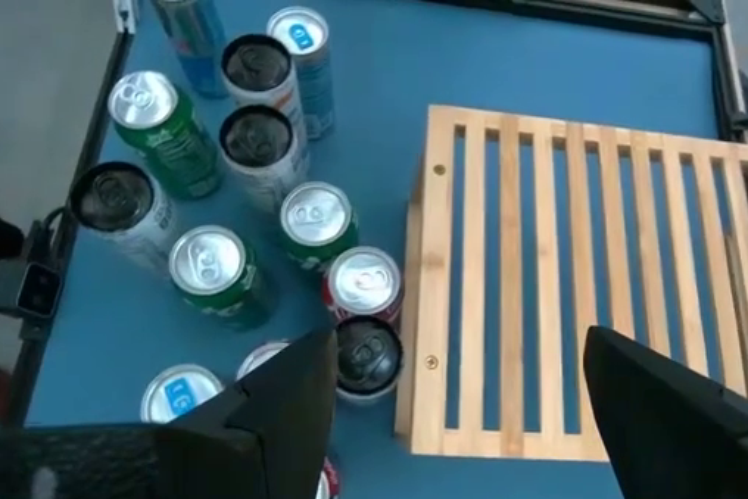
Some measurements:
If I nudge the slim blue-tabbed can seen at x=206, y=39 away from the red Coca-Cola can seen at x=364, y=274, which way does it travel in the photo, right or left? left
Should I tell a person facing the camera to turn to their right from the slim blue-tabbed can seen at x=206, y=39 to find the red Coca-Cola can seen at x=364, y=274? no
